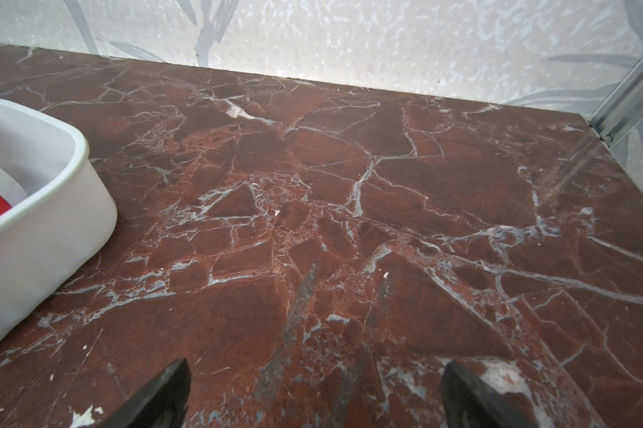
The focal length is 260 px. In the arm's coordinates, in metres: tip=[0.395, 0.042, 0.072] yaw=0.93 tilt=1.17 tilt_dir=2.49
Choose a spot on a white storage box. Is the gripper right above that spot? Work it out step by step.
White storage box: at (25, 252)
Spot straight below the gripper: (311, 401)
Gap right in the image ≈ -0.160 m
Gap up in the image ≈ 0.058 m
Image right, in the arm's axes = (cos(yaw), sin(yaw)) = (cos(0.93), sin(0.93)) = (0.598, 0.802)
Image up, in the arm's axes = (-sin(yaw), cos(yaw)) = (-0.802, 0.598)
Move = gap right × image right + gap up × image up = -0.160 × (0.598, 0.802) + 0.058 × (-0.802, 0.598) = (-0.142, -0.094) m
Target = tip + move = (0.395, 0.042) + (-0.142, -0.094) = (0.253, -0.052) m
Length of the move = √((-0.142)² + (-0.094)²) = 0.170 m
Lined up (within 0.02 m)? 0.170 ≥ 0.02, so no
